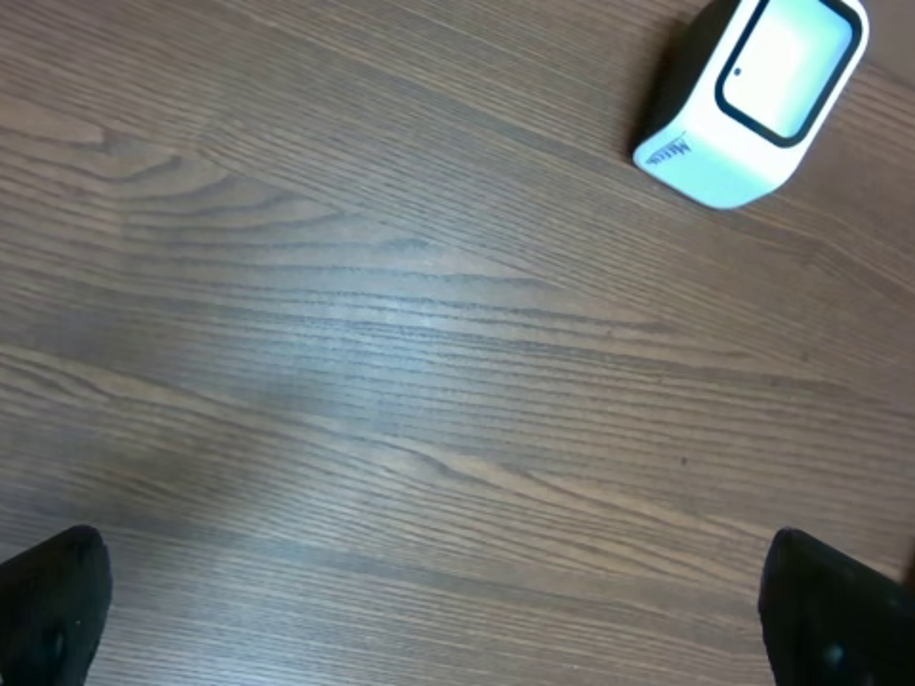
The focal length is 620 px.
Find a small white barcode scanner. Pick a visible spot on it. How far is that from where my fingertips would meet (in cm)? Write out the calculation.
Where the fingertips would meet: pixel (423, 563), depth ~ 9.5 cm
Small white barcode scanner: pixel (765, 58), depth ~ 36.3 cm
Forward = object depth - fingertip depth = 36.3 - 9.5 = 26.8 cm
Right of the fingertips ~ 20.0 cm
Down from the fingertips ~ -20.4 cm
Straight-line distance = sqrt(forward**2 + right**2 + down**2) = sqrt(26.8**2 + 20.0**2 + (-20.4)**2) = 39.2 cm
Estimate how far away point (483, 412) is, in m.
0.389
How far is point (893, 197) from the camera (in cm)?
49.5
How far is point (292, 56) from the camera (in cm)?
35.8
